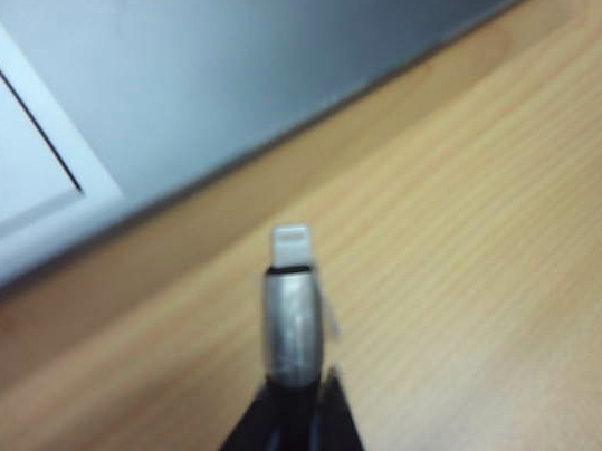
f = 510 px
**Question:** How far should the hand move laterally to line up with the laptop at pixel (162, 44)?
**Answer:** 48 millimetres to the left.

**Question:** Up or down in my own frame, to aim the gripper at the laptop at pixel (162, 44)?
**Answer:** Up.

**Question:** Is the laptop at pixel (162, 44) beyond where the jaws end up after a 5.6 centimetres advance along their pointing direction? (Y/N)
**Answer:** Y.

